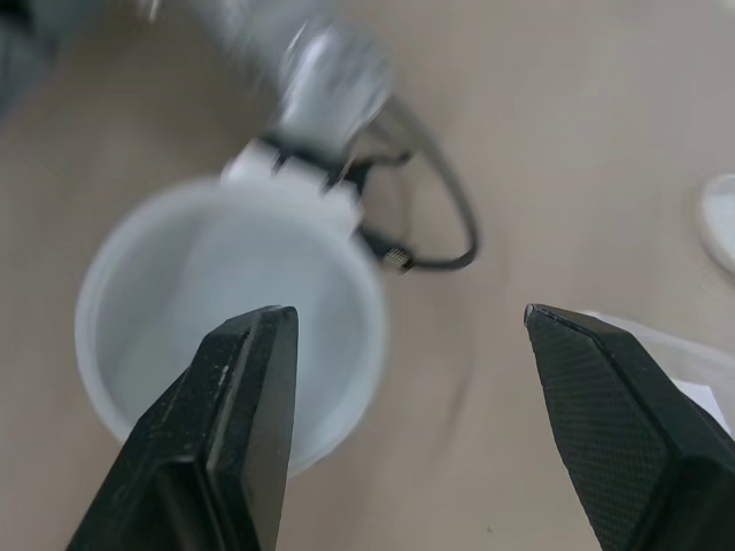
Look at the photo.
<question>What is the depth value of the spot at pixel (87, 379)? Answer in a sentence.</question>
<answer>The spot at pixel (87, 379) has a depth from the camera of 10.3 cm.</answer>
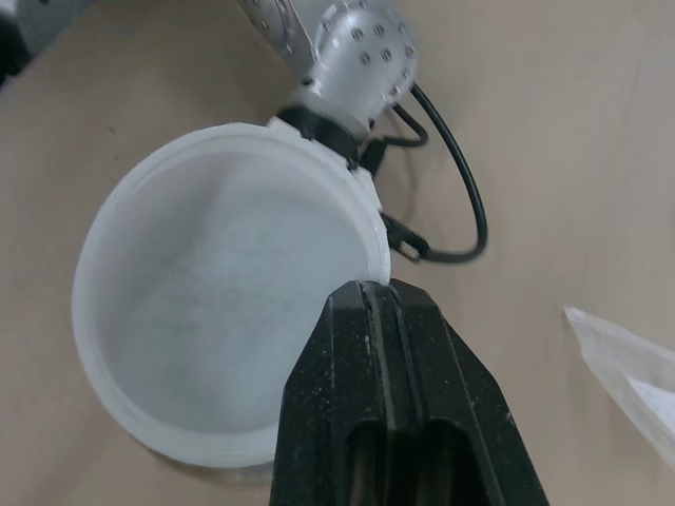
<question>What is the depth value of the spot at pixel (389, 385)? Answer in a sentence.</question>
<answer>The spot at pixel (389, 385) has a depth from the camera of 6.0 cm.</answer>
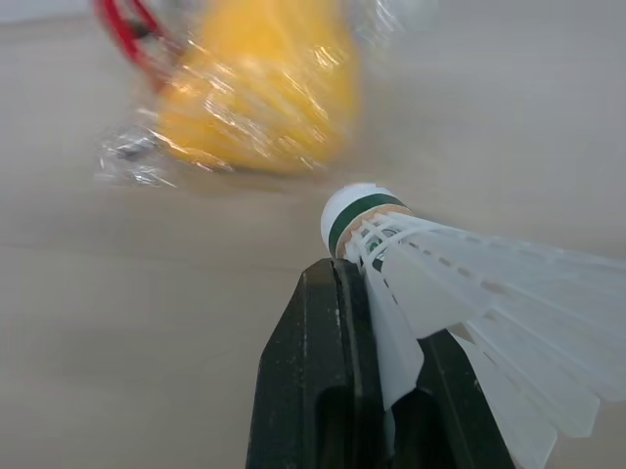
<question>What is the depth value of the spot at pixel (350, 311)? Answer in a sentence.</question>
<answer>The spot at pixel (350, 311) has a depth from the camera of 6.8 cm.</answer>
